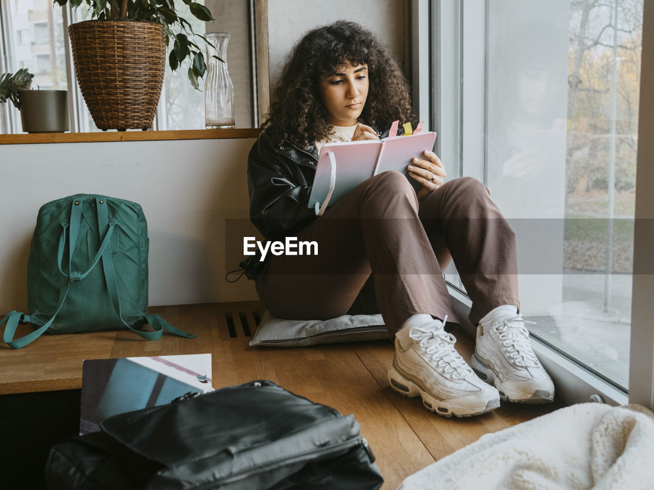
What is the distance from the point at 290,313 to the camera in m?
1.63

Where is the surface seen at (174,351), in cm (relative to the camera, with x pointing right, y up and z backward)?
(-37, -26, -158)

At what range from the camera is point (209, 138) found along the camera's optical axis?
1.99 m

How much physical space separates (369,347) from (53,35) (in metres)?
3.78

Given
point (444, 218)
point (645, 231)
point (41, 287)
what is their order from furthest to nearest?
point (41, 287), point (444, 218), point (645, 231)

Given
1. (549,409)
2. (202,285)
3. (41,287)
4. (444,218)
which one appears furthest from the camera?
(202,285)

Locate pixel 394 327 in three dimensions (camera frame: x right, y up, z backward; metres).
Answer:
(0.13, -0.16, -1.27)

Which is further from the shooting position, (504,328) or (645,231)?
(504,328)

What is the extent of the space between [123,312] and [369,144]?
80cm

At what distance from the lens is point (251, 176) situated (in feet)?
5.48

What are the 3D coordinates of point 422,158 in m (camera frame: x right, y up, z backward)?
(0.22, 0.20, -1.51)

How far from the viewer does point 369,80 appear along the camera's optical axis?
5.85 feet

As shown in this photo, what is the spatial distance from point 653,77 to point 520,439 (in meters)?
0.55

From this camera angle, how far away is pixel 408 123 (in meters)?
1.58

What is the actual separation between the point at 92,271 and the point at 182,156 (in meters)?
0.47

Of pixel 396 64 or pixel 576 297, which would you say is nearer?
pixel 576 297

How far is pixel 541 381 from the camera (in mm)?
1169

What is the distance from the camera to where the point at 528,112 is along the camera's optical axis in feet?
4.90

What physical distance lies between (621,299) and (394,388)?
0.45 meters

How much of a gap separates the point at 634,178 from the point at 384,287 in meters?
0.49

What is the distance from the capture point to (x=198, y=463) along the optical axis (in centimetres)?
71

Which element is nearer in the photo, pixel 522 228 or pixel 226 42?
pixel 522 228

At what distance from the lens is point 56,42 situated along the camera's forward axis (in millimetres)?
4408
